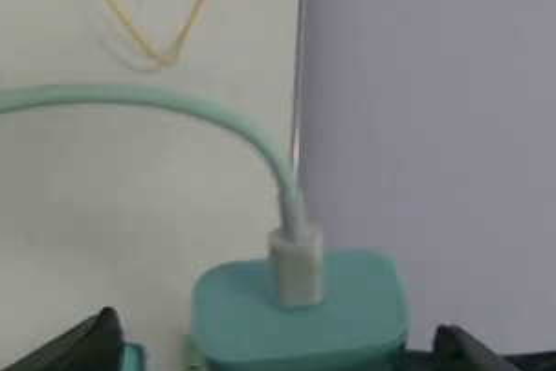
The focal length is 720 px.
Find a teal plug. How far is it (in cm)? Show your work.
Pixel: (314, 370)
Endpoints: (208, 369), (405, 345)
Size in the image = √((405 − 208)² + (369 − 345)²) = 198 px
Real size ≈ 3.9 cm
Distance from the camera = focal length × real size / size in the image = 720 × 3.9 / 198 = 14.2 cm
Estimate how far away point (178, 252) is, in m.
0.576
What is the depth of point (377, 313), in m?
0.141
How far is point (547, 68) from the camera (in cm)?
72.9
